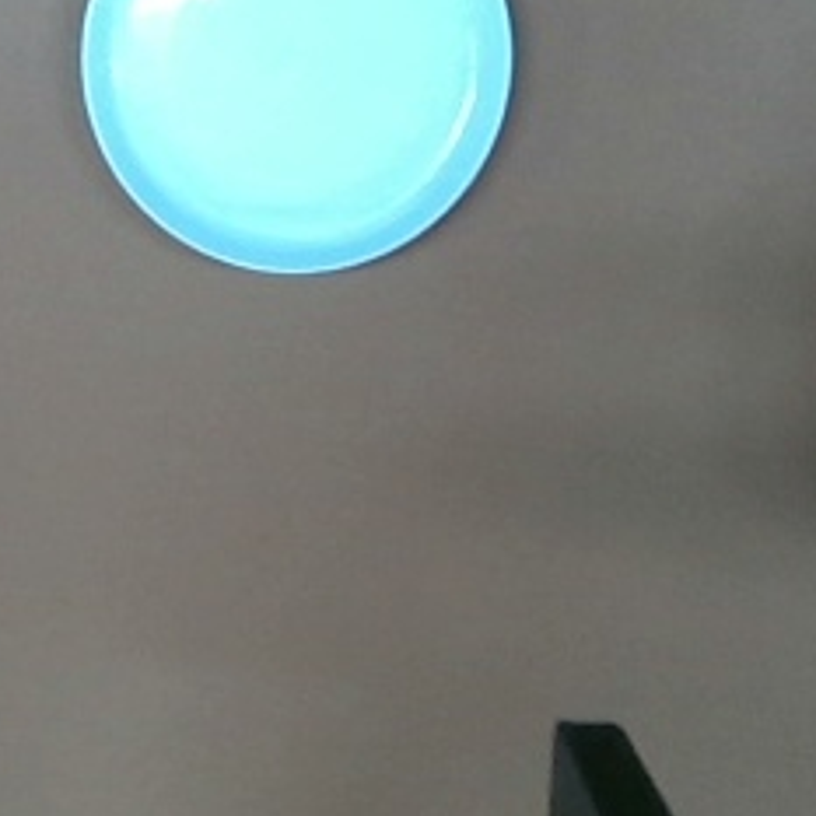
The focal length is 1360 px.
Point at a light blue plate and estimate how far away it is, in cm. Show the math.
Pixel: (299, 26)
Edge pixels: (85, 56), (509, 56)
Apparent size = 509 - 85 = 424 px
True size ≈ 18.5 cm
Depth = focal length · true size / apparent size = 1360 · 18.5 / 424 = 59.3 cm
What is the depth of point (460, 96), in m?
0.60
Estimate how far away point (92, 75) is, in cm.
60.0
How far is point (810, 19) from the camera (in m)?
0.59
